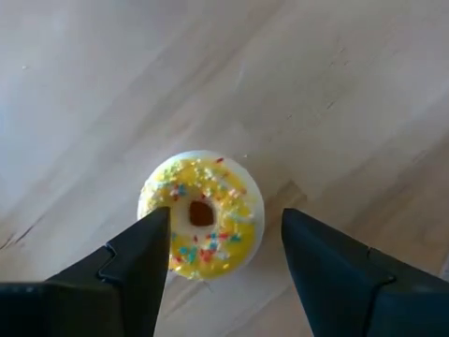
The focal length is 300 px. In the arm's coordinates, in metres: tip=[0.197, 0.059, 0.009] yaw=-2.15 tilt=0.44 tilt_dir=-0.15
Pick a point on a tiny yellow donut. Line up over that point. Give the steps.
Tiny yellow donut: at (202, 215)
Going straight down, the gripper lands at: (232, 223)
Gap right in the image ≈ -0.010 m
Gap up in the image ≈ 0.003 m
Image right, in the arm's axes = (cos(yaw), sin(yaw)) = (cos(-2.15), sin(-2.15)) = (-0.547, -0.837)
Image up, in the arm's axes = (-sin(yaw), cos(yaw)) = (0.837, -0.547)
Move = gap right × image right + gap up × image up = -0.010 × (-0.547, -0.837) + 0.003 × (0.837, -0.547) = (0.008, 0.007) m
New position = tip + move = (0.197, 0.059) + (0.008, 0.007) = (0.205, 0.066) m
Distance to move = √(0.008² + 0.007²) = 0.011 m
Lined up already (within 0.02 m)? 0.011 < 0.02, so yes
